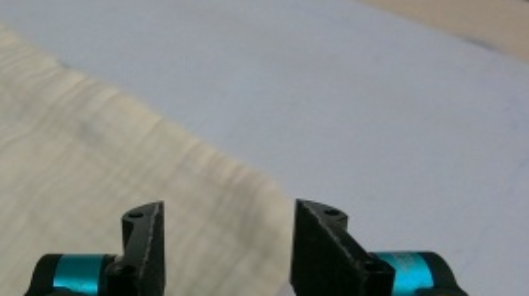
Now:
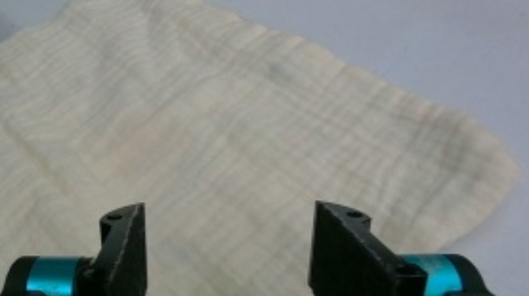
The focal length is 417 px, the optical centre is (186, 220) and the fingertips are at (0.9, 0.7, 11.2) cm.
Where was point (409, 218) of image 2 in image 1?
out of view
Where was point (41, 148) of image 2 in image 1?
out of view
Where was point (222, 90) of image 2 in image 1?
[29, 155]
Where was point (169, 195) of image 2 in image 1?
out of view
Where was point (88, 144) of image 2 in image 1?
out of view
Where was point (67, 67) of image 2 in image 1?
out of view
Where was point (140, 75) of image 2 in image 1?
out of view
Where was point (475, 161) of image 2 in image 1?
[265, 236]
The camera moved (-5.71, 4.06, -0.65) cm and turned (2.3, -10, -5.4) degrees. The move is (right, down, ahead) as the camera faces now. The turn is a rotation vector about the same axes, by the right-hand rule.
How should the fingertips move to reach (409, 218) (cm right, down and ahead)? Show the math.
Same point in image 1: out of view, so can't triangulate
Depth by eye ≈ 16.3 cm
Right of the camera = (x - centre x) · depth / focal length = (409 - 186) · 16.3 / 417 = 8.7 cm
Down from the camera = (y - centre y) · depth / focal length = (218 - 220) · 16.3 / 417 = -0.1 cm
Offset = (right, down, depth) - fingertips = (8.7, -0.1, 16.3) - (0.9, 0.7, 11.2) = (7.8, -0.8, 5.1) cm
Between the fingers? no
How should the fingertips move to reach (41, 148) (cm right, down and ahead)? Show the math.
Same point in image 1: out of view, so can't triangulate
Depth by eye ≈ 22.2 cm
Right of the camera = (x - centre x) · depth / focal length = (41 - 186) · 22.2 / 417 = -7.7 cm
Down from the camera = (y - centre y) · depth / focal length = (148 - 220) · 22.2 / 417 = -3.8 cm
Offset = (right, down, depth) - fingertips = (-7.7, -3.8, 22.2) - (0.9, 0.7, 11.2) = (-8.6, -4.5, 11.0) cm
Between the fingers? no
